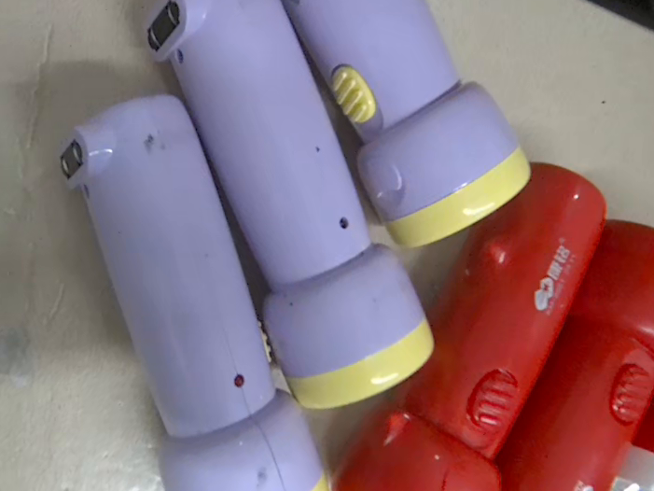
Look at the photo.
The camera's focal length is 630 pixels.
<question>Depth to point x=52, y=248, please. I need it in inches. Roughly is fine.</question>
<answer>Roughly 7 inches.</answer>
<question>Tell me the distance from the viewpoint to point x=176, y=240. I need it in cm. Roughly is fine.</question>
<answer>It's roughly 16 centimetres from the lens.</answer>
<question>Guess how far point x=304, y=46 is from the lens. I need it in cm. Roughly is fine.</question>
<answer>Roughly 20 centimetres from the viewpoint.</answer>
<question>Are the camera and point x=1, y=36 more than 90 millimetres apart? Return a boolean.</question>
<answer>True</answer>
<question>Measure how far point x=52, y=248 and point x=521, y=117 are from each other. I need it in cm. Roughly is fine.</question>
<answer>Looks like 17 centimetres.</answer>
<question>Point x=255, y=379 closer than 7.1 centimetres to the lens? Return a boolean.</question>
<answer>False</answer>
